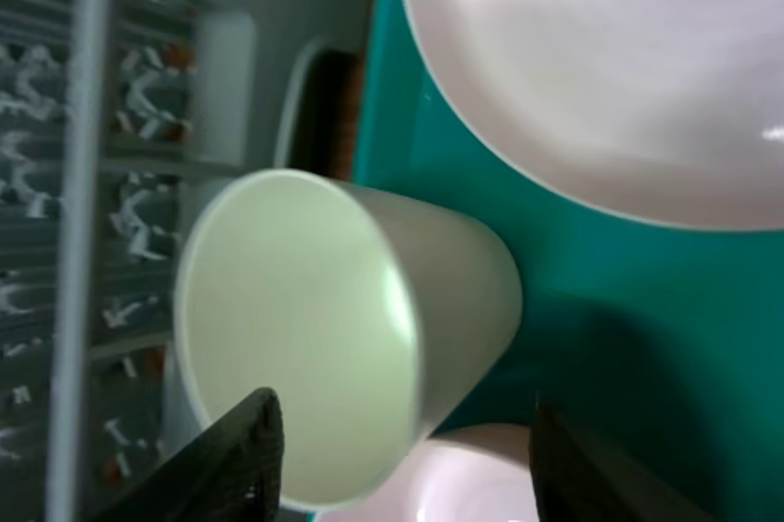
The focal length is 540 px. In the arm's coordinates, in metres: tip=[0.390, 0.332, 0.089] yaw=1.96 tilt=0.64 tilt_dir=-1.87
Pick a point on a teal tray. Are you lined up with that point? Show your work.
Teal tray: pixel (733, 349)
Going straight down, the gripper lands at: (441, 392)
Gap right in the image ≈ 0.053 m
Gap up in the image ≈ -0.003 m
Image right, in the arm's axes = (cos(yaw), sin(yaw)) = (cos(1.96), sin(1.96)) = (-0.379, 0.925)
Image up, in the arm's axes = (-sin(yaw), cos(yaw)) = (-0.925, -0.379)
Move = gap right × image right + gap up × image up = 0.053 × (-0.379, 0.925) + (-0.003) × (-0.925, -0.379) = (-0.017, 0.050) m
New position = tip + move = (0.390, 0.332) + (-0.017, 0.050) = (0.373, 0.382) m
Length of the move = √((-0.017)² + 0.050²) = 0.053 m
Lined up (within 0.02 m)? 0.053 ≥ 0.02, so no
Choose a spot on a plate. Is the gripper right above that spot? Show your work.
Plate: pixel (685, 68)
Going straight down, the gripper lands at: (441, 392)
Gap right in the image ≈ 0.040 m
Gap up in the image ≈ 0.076 m
Image right, in the arm's axes = (cos(yaw), sin(yaw)) = (cos(1.96), sin(1.96)) = (-0.379, 0.925)
Image up, in the arm's axes = (-sin(yaw), cos(yaw)) = (-0.925, -0.379)
Move = gap right × image right + gap up × image up = 0.040 × (-0.379, 0.925) + 0.076 × (-0.925, -0.379) = (-0.085, 0.008) m
New position = tip + move = (0.390, 0.332) + (-0.085, 0.008) = (0.305, 0.340) m
Length of the move = √((-0.085)² + 0.008²) = 0.085 m
Lined up (within 0.02 m)? 0.085 ≥ 0.02, so no
